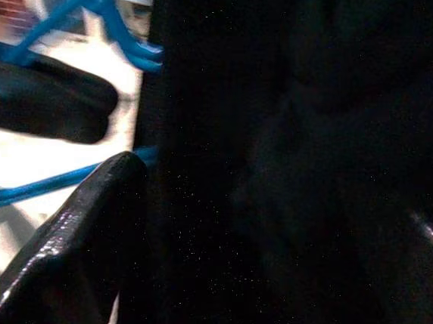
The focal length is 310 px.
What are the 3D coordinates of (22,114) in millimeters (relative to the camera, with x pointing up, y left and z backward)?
(19, 76, -121)

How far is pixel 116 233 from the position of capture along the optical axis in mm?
72

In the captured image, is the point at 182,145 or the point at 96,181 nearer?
the point at 96,181

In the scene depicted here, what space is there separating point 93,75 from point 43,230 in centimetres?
8.8

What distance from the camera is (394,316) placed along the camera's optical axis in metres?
0.072

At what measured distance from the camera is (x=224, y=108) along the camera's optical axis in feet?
0.329

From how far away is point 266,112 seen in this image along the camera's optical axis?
10.1 cm

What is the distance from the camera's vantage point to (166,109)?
102 millimetres

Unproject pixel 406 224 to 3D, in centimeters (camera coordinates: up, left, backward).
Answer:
(-1.4, -4.2, -6.7)

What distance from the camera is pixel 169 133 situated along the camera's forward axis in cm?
10.4

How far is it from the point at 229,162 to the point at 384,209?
0.049 metres

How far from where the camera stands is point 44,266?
55 millimetres

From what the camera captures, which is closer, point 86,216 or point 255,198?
point 86,216

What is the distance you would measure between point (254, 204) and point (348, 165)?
0.033m

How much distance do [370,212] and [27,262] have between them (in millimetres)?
79

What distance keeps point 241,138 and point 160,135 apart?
2.7 cm

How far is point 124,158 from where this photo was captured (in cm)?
8.6

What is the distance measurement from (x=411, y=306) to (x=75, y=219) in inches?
2.93

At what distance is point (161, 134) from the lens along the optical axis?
10.5cm

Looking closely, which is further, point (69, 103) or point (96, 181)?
point (69, 103)

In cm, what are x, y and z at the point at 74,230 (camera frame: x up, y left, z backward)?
(-1.4, 2.8, -6.1)
